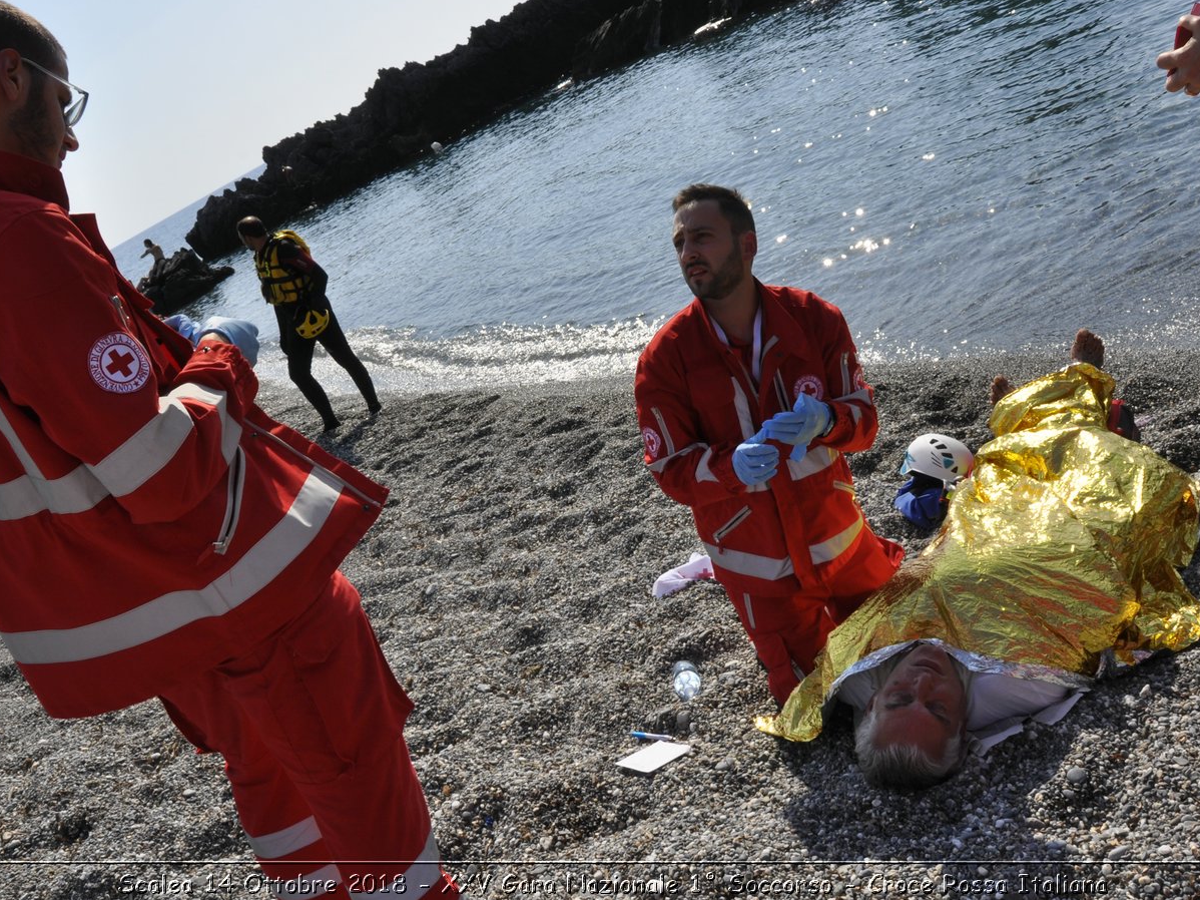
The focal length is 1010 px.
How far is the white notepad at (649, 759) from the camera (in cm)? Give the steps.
Edges: (616, 765), (691, 747)
True size: about 28.4 cm
Size in pixels = sqrt((691 - 616)^2 + (765 - 747)^2) = 77 px
Depth = focal length * true size / size in pixels = 1010 * 28.4 / 77 = 372.5 cm
